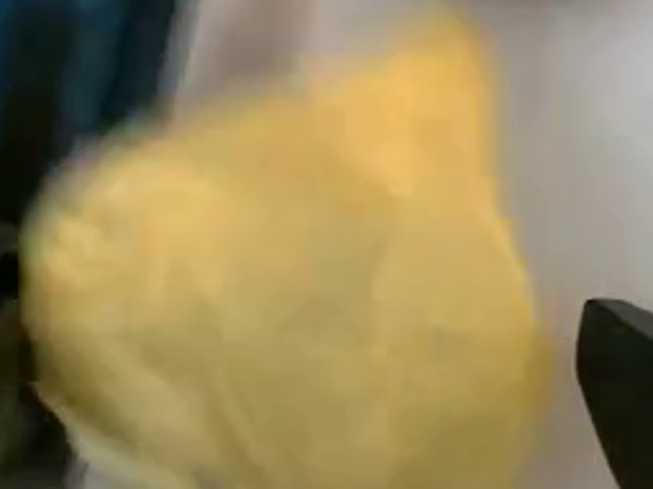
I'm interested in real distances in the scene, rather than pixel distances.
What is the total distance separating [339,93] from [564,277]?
0.182 ft

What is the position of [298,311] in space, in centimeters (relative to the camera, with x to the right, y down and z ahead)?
(-0.4, 0.8, 10.7)

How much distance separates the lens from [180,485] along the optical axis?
4.47 inches

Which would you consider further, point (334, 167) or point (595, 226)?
point (595, 226)

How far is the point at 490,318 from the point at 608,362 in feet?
0.050

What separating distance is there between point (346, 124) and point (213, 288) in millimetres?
29

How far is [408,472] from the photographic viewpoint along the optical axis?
0.371ft

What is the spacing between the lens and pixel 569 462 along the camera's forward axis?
0.477 feet

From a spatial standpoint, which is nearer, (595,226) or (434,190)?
(434,190)

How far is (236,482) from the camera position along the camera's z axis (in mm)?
111

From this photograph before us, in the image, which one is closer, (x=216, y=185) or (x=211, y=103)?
(x=216, y=185)

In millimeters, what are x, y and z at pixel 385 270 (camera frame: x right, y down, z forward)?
(7, 3, 109)

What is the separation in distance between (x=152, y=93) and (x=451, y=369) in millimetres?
83

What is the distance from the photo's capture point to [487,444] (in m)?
0.117

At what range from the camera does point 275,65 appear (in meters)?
0.158

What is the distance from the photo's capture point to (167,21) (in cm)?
16.1

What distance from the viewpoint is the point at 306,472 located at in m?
0.110

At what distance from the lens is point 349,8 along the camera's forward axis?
0.156m

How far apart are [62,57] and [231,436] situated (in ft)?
0.239

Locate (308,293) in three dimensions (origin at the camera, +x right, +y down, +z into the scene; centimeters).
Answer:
(-0.3, 0.6, 10.7)

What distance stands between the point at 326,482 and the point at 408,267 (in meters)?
0.030
